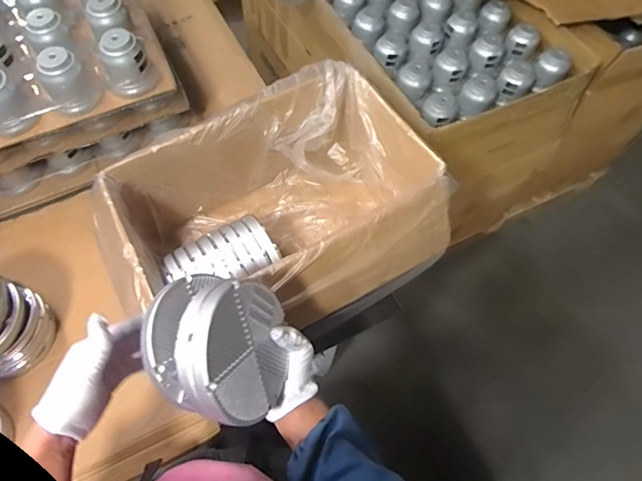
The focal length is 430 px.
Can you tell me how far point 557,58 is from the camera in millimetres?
1019

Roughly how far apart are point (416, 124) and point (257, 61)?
40.85 inches

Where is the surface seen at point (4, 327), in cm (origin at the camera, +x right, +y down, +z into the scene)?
(-44.1, 12.1, 56.5)

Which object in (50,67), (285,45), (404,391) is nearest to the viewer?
(50,67)

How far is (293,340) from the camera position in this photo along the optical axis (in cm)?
46.4

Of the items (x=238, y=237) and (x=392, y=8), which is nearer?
(x=238, y=237)

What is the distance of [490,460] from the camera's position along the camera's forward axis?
146.6 cm

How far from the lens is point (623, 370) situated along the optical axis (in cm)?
152.9

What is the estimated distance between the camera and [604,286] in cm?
163.1

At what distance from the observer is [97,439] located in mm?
637

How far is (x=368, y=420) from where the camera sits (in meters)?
1.557

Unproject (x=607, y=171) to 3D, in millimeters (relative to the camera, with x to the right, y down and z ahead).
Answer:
(1071, -261, 1711)

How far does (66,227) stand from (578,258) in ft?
5.580

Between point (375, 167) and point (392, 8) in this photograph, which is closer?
point (375, 167)

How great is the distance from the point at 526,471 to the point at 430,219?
120.9cm

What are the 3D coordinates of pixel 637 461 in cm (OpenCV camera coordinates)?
(97.4, 68.4, 141.2)

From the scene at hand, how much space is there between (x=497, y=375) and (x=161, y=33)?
5.096 feet

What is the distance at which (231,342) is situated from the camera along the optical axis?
400mm

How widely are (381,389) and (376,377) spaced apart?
0.045 meters

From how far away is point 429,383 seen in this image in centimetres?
162.9

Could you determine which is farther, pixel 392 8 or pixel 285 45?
pixel 285 45

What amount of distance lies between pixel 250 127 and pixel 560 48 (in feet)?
2.561

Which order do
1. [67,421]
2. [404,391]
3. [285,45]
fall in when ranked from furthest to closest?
[404,391]
[285,45]
[67,421]
